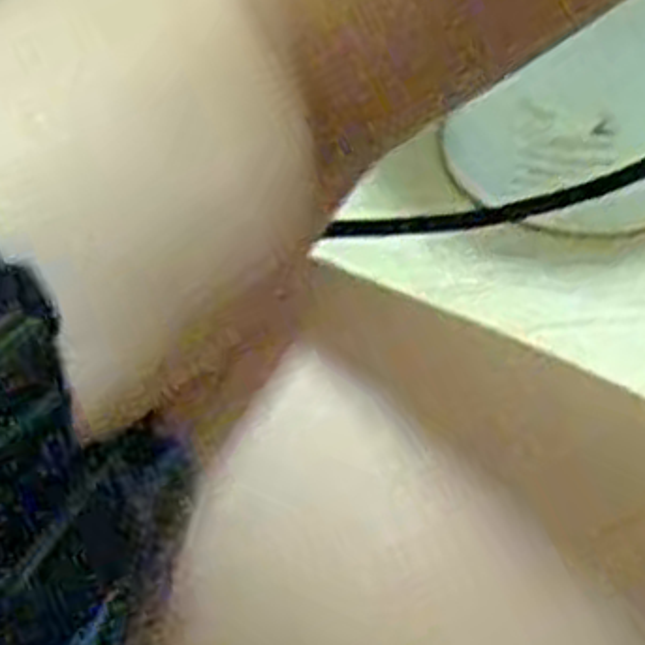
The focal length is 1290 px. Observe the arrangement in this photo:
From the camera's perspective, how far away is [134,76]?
270mm

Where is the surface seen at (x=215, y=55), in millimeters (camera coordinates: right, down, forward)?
(-23, -56, 271)

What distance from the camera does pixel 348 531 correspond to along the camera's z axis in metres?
0.322

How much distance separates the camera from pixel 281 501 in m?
0.312

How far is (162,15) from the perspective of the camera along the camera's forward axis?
26.0cm

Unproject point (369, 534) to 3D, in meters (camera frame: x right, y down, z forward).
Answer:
(0.012, 0.052, 0.324)

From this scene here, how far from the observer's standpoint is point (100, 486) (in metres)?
0.238

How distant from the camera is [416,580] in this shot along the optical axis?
33.1cm

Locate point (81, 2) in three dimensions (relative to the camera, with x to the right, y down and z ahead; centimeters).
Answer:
(-4.8, -6.4, 25.7)

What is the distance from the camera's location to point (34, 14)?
0.257 metres

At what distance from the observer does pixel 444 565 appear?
13.00 inches

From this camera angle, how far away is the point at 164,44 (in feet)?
0.871

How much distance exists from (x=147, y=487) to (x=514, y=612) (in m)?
0.129
